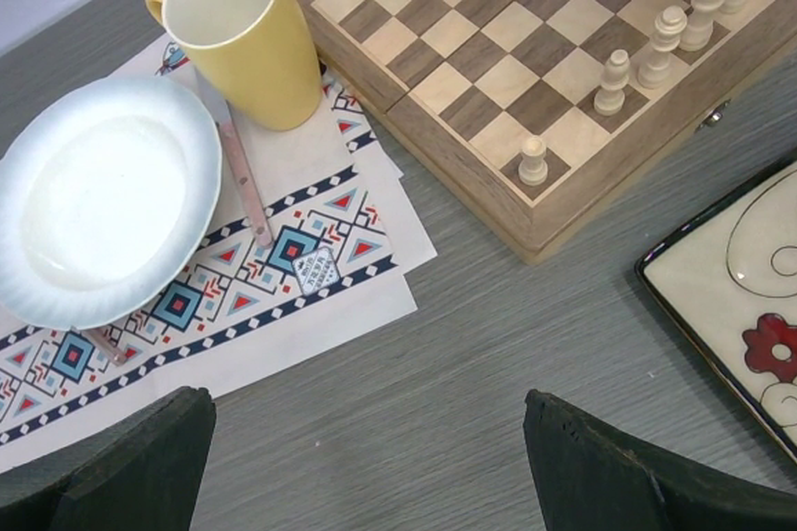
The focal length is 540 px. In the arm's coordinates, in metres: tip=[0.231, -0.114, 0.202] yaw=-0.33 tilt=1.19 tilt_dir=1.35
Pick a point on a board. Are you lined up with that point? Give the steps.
Board: at (465, 79)
Going straight down, the gripper lands at: (453, 452)
Gap right in the image ≈ 0.022 m
Gap up in the image ≈ 0.237 m
Image right, in the arm's axes = (cos(yaw), sin(yaw)) = (cos(-0.33), sin(-0.33)) = (0.946, -0.324)
Image up, in the arm's axes = (-sin(yaw), cos(yaw)) = (0.324, 0.946)
Move = gap right * image right + gap up * image up = 0.022 * (0.946, -0.324) + 0.237 * (0.324, 0.946) = (0.098, 0.217) m
Goal = tip + move = (0.231, -0.114) + (0.098, 0.217) = (0.329, 0.103) m
Length of the move = sqrt(0.098^2 + 0.217^2) = 0.238 m
Lined up (within 0.02 m)? 0.238 >= 0.02, so no
